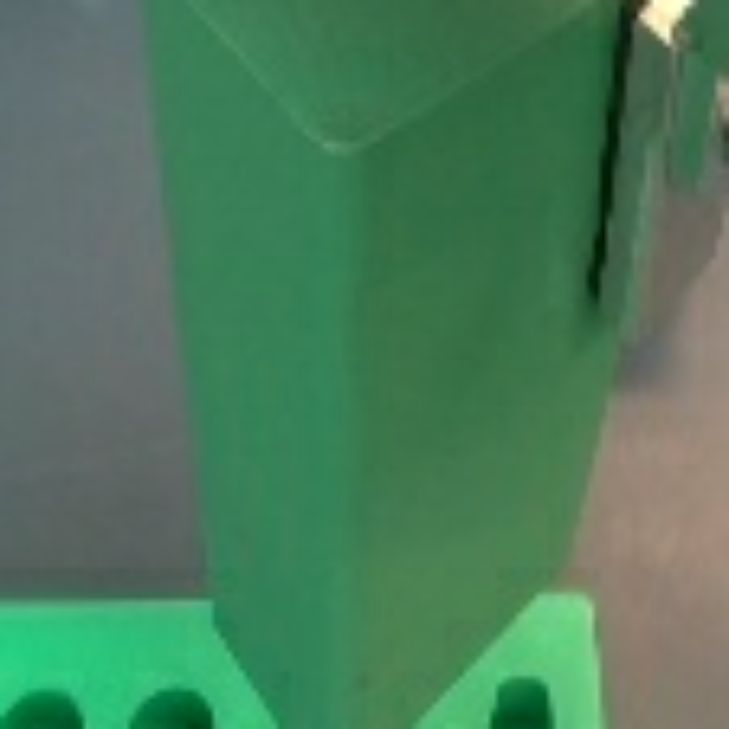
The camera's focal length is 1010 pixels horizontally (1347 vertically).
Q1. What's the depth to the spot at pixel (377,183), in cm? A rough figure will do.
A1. 10cm.

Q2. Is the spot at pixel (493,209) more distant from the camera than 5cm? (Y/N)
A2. Y.

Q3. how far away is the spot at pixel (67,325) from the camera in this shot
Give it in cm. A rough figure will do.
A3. 38cm.

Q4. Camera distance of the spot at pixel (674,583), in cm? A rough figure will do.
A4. 31cm.

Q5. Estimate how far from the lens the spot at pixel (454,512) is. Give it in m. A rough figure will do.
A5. 0.14m.

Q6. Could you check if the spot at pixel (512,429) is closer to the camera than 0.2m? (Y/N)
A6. Y.

